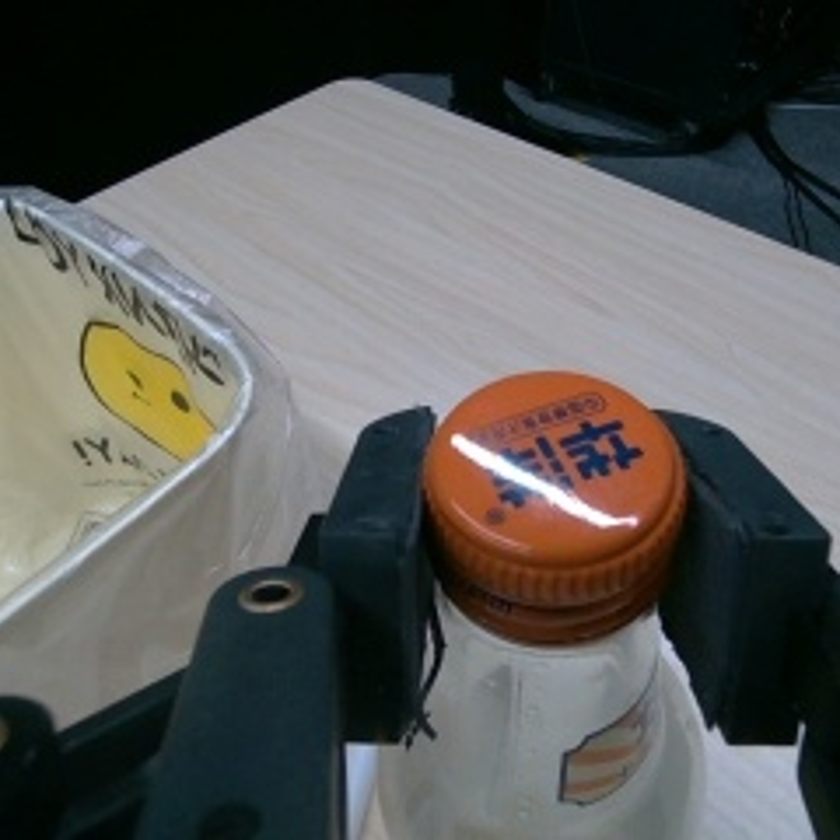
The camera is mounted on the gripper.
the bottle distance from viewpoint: 8.9 centimeters
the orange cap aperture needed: 2.7 centimeters
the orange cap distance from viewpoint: 8.2 centimeters
